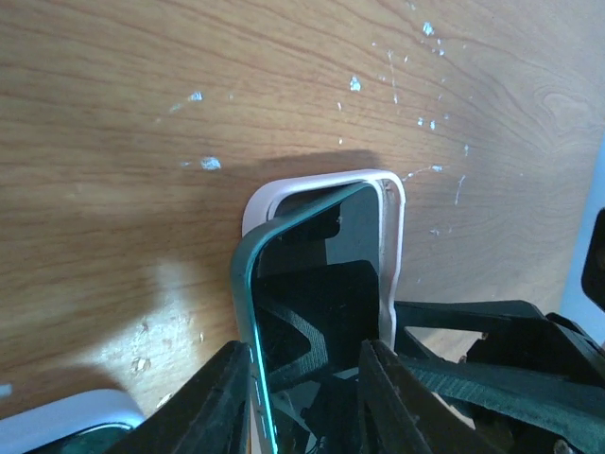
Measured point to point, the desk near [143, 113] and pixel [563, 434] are 6.3 inches apart.
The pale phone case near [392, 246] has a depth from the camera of 6.4 inches.
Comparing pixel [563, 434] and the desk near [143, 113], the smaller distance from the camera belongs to the desk near [143, 113].
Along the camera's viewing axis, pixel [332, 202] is 4.6 inches out.
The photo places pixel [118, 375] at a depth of 3.9 inches.
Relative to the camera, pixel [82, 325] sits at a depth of 3.6 inches.
